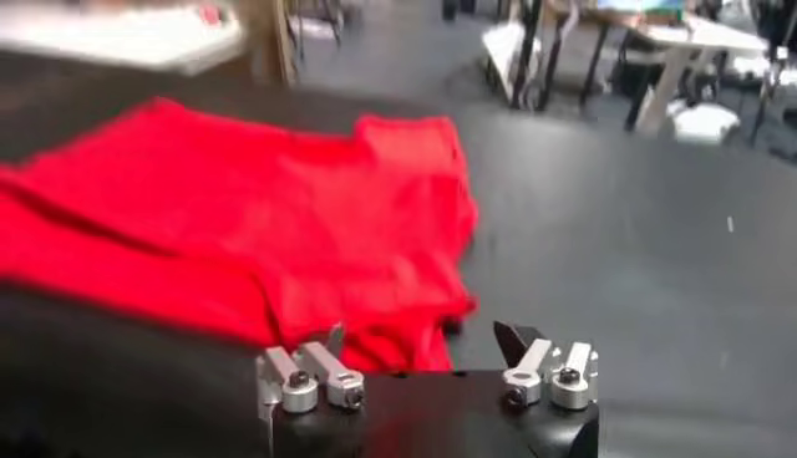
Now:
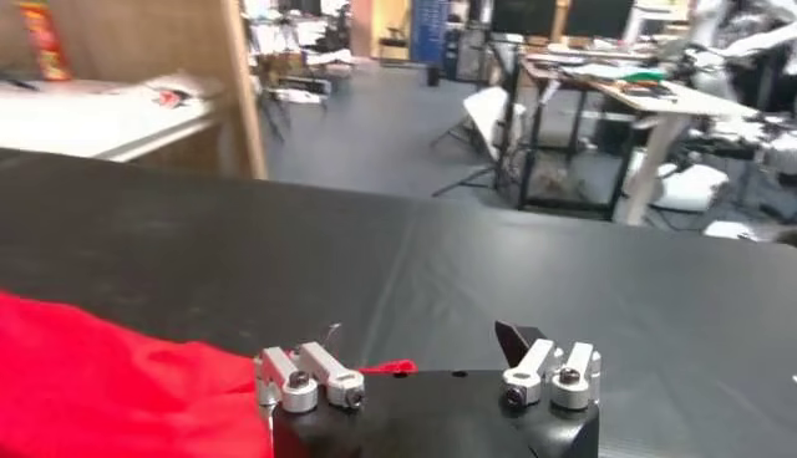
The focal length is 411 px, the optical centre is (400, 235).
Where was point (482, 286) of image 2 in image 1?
[501, 171]
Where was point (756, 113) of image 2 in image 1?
[768, 45]
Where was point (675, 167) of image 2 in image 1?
[686, 104]
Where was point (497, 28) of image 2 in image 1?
out of view
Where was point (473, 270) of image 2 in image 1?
[494, 160]
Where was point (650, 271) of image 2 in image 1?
[636, 166]
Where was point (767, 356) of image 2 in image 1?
[711, 220]
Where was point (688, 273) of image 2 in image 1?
[666, 168]
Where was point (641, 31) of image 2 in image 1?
out of view
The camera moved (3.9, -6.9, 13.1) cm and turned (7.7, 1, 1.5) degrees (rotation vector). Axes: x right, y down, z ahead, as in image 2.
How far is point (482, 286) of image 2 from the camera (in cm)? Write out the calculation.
In image 1: (501, 171)
Lens distortion: small
With the camera's turn undone = (501, 171) rotated by (-7.7, -1, -1.5) degrees = (491, 224)
Disparity in y = 224 − 286 = -62 px
Pixels from centre = 224 − 235 = -11 px
Depth = (focal length × move down − pixels from centre × move ahead) ÷ disparity = (411 × (-6.9) − (-11) × 13.1) ÷ (-62) = (-2835.9 − (-144.1)) ÷ (-62) = -2691.8 ÷ (-62) = 43.4 cm
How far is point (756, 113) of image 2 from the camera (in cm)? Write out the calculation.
In image 1: (768, 45)
Lens distortion: small
With the camera's turn undone = (768, 45) rotated by (-7.7, -1, -1.5) degrees = (733, 102)
Disparity in x = 733 − 756 = -23 px
Pixels from centre = 733 − 400 = 333 px
Depth = (focal length × move right − pixels from centre × move ahead) ÷ disparity = (411 × 3.9 − 333 × 13.1) ÷ (-23) = (1602.9 − 4362.3) ÷ (-23) = -2759.4 ÷ (-23) = 120.0 cm
